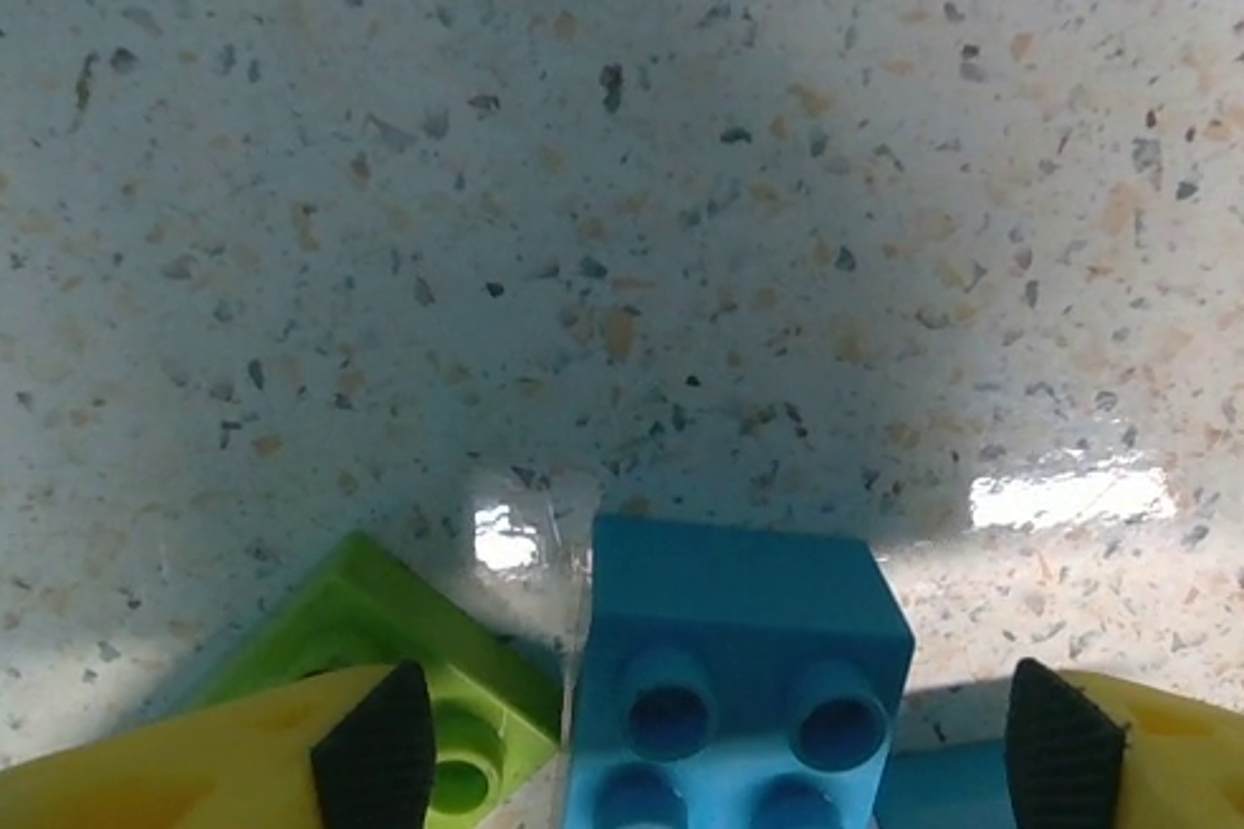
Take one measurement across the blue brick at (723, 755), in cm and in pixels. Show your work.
Real size ≈ 3.1 cm
Edge pixels: (569, 736), (880, 775)
Size in pixels = √((880 − 569)² + (775 − 736)²) = 313 px
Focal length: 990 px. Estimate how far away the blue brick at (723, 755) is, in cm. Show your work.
Distance = focal length × real size / size in pixels = 990 × 3.1 / 313 = 9.8 cm
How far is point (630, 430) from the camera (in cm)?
10.5
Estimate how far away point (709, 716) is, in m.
0.089
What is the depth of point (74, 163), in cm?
9.1
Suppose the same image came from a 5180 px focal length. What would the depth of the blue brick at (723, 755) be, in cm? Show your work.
Distance = focal length × real size / size in pixels = 5180 × 3.1 / 313 = 51.3 cm
